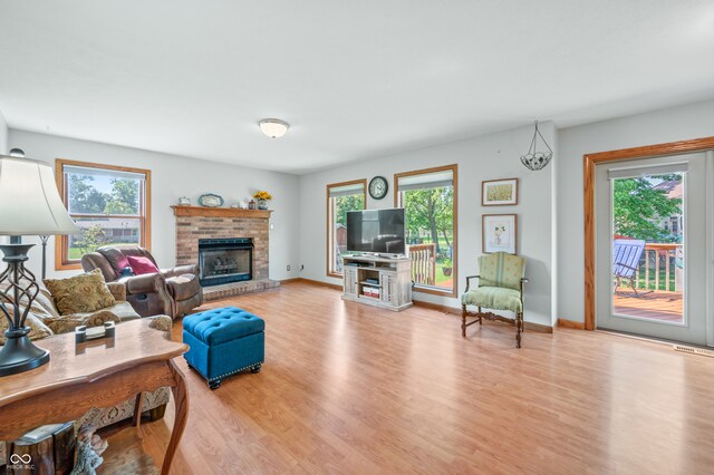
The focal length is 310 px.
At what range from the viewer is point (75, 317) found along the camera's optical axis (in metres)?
2.23

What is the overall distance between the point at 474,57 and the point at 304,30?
1257 mm

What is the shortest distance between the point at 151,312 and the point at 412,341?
320 centimetres

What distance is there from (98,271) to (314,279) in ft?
13.7

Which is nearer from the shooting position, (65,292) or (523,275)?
(65,292)

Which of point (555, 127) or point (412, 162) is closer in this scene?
point (555, 127)

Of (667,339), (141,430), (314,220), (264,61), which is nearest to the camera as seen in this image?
(141,430)

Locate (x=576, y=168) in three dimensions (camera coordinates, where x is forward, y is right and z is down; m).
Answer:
(3.81, 2.67, -0.84)

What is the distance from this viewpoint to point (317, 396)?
229 centimetres

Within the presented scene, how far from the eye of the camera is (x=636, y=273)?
3.57 metres

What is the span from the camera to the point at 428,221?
507 centimetres

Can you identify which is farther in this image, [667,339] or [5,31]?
[667,339]

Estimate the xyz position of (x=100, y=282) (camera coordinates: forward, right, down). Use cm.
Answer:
(294, -241, 43)

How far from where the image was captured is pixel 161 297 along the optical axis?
3.85 m

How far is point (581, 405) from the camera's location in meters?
2.17

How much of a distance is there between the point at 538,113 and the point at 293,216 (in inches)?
203

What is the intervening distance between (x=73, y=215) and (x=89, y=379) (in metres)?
4.59

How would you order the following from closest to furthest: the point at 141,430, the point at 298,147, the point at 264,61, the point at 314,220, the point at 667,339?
1. the point at 141,430
2. the point at 264,61
3. the point at 667,339
4. the point at 298,147
5. the point at 314,220

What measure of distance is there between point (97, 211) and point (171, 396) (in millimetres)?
3831

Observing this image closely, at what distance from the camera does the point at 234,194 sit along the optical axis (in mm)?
6164

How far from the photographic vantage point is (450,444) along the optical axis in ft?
5.86

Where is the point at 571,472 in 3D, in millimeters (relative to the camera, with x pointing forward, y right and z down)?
(1581, 1086, 1187)

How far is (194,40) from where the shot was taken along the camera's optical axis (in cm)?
213
